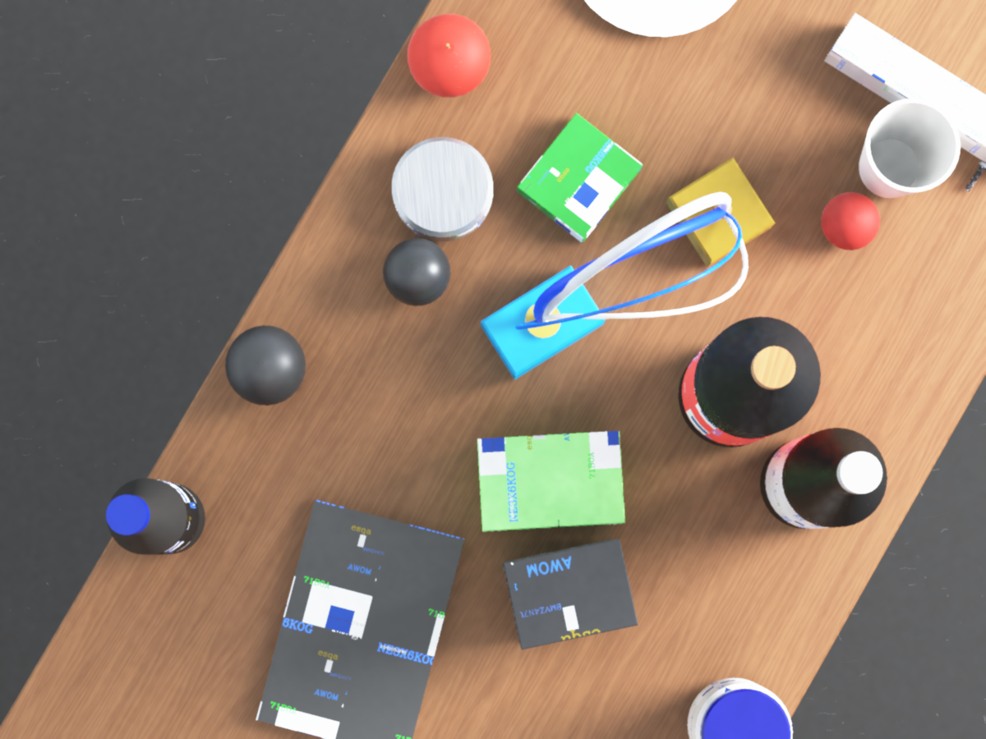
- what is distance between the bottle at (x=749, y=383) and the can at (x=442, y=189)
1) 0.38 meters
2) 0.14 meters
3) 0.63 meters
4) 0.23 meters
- 1
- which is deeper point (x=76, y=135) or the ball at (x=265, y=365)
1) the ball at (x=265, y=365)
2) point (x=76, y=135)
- 2
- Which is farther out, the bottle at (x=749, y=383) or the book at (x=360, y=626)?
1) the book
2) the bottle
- 1
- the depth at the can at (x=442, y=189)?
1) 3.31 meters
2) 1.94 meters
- 2
